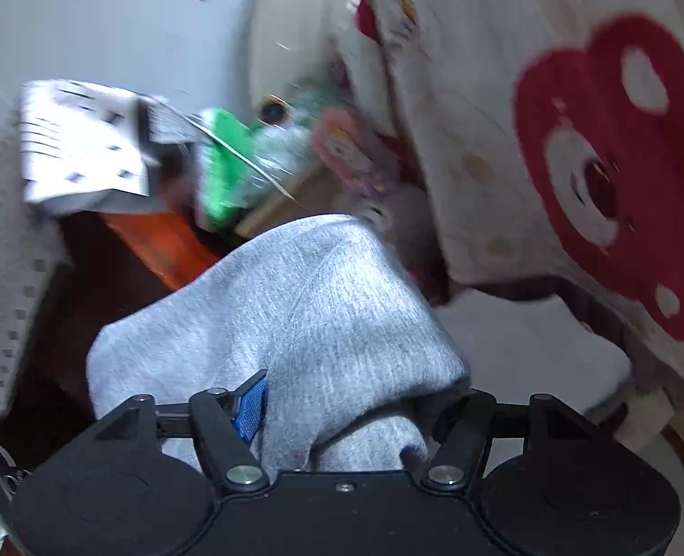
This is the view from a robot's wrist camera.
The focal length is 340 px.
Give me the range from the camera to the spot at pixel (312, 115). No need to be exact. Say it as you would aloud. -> Seventy-eight centimetres.
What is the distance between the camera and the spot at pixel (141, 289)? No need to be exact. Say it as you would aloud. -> Forty-six centimetres.
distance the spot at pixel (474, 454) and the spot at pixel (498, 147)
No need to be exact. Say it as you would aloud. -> Thirty-six centimetres.
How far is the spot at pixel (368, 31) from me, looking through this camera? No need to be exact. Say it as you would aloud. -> Forty-four centimetres.
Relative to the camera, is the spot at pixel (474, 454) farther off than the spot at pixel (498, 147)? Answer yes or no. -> No.
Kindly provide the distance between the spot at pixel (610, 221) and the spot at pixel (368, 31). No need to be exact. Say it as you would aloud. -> Forty-five centimetres.
